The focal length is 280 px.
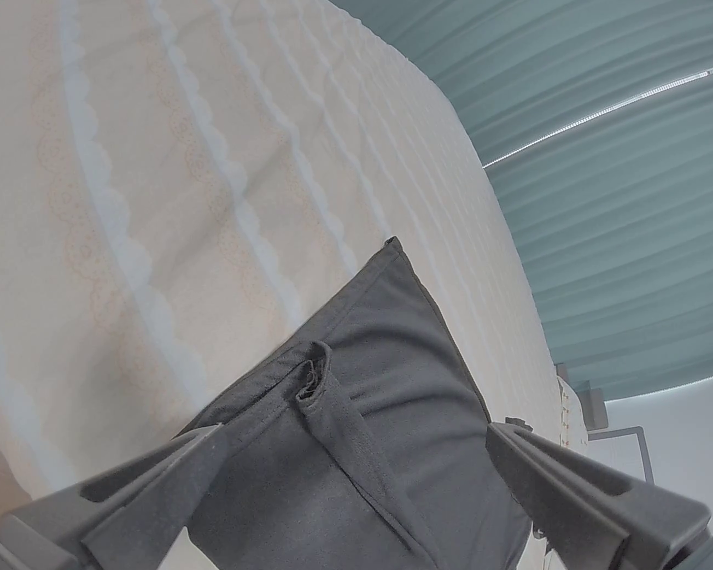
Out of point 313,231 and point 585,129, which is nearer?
point 313,231

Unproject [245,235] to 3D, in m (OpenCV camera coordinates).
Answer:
(-0.068, -0.031, 0.167)

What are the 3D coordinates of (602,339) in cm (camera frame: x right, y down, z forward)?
(149.9, 31.9, 137.9)

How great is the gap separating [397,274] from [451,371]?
0.133 metres

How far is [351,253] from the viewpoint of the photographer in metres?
0.242

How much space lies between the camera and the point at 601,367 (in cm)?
143.0

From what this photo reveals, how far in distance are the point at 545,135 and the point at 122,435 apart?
5.856 ft

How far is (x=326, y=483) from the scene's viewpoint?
0.148 m

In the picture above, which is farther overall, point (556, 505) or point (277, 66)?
point (277, 66)

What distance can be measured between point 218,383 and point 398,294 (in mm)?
181

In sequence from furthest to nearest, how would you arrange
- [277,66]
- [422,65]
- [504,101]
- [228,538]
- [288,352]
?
1. [422,65]
2. [504,101]
3. [277,66]
4. [288,352]
5. [228,538]

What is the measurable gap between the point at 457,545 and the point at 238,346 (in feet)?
1.052

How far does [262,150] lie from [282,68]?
13.6 centimetres

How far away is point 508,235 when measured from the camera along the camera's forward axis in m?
1.131

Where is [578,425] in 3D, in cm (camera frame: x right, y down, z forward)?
(109.2, 68.1, 108.0)

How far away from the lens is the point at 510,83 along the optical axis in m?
1.210

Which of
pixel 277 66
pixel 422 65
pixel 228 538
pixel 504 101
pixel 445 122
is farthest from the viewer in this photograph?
pixel 422 65

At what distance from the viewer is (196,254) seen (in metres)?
0.139

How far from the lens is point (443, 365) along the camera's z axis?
0.294 m

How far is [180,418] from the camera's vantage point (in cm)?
11.1

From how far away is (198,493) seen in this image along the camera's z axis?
2.75 inches

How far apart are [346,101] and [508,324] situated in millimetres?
575

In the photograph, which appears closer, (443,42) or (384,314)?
(384,314)
